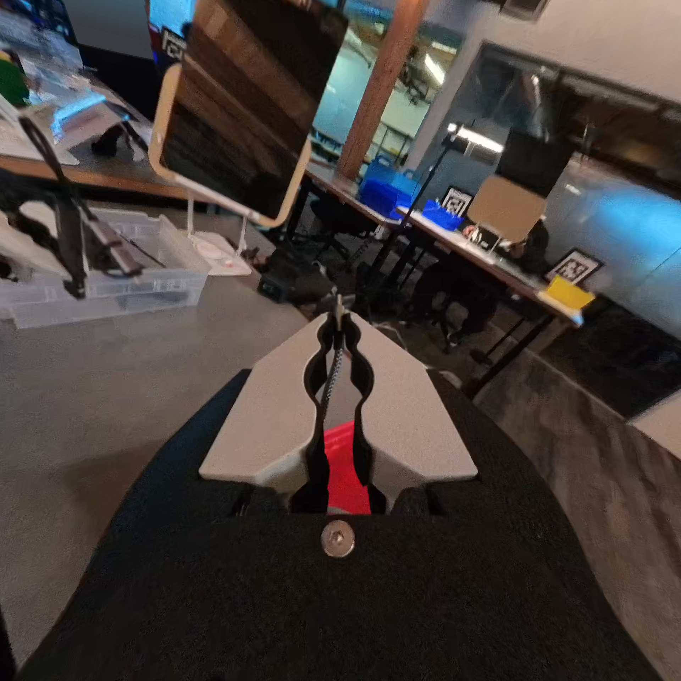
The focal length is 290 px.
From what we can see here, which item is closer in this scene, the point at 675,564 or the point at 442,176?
the point at 675,564

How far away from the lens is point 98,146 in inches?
31.40

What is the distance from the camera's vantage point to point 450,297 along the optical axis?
2.054m

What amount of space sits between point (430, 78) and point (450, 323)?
3159 mm

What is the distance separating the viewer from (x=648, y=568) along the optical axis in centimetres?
157.6

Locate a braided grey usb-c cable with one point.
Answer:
(330, 383)

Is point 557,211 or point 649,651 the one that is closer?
point 649,651

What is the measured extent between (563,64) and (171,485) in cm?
437.8

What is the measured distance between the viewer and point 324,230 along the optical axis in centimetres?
295.8

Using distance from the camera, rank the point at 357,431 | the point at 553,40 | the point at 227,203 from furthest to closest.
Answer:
the point at 553,40 → the point at 227,203 → the point at 357,431

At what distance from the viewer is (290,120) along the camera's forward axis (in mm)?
644

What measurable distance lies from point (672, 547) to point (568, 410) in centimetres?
111.7

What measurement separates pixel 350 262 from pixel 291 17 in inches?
65.08

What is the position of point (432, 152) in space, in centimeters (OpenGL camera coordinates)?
(116.8, 239.7, -364.0)

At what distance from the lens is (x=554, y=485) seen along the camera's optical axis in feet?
5.846

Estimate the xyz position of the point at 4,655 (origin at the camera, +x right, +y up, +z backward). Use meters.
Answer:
(-0.266, -0.250, -0.226)

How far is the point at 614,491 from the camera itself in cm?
200.4

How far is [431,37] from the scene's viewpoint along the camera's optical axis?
11.101ft
